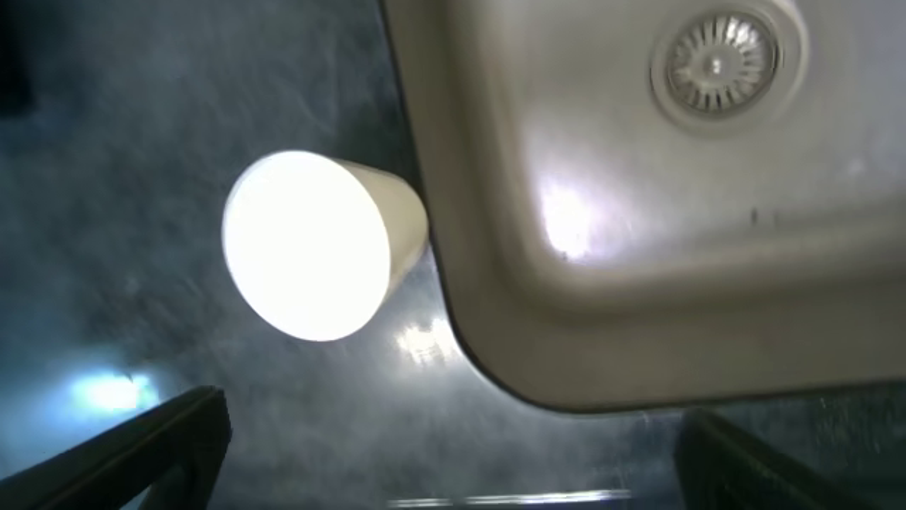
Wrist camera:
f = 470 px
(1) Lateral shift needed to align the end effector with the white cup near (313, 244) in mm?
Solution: 57mm left
